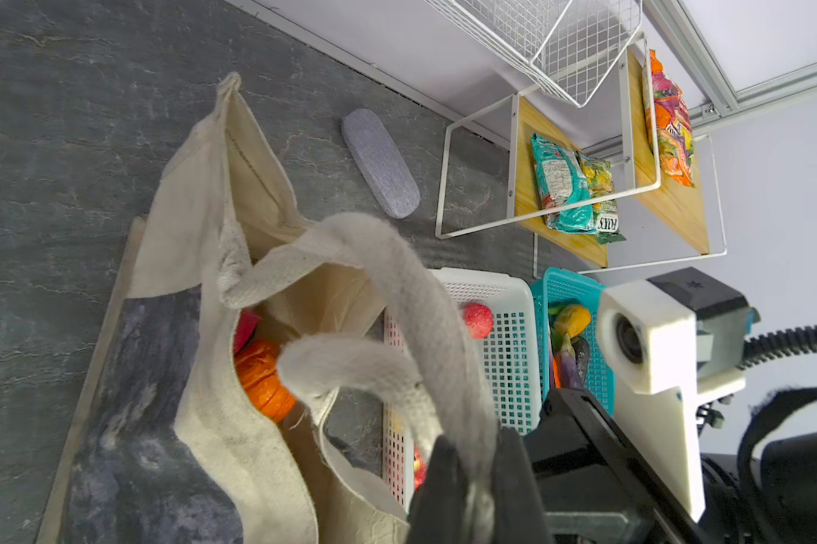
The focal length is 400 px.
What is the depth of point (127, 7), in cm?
42.0
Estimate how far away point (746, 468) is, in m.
0.20
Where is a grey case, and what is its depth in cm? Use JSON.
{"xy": [375, 154], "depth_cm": 58.0}
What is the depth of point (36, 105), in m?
0.36
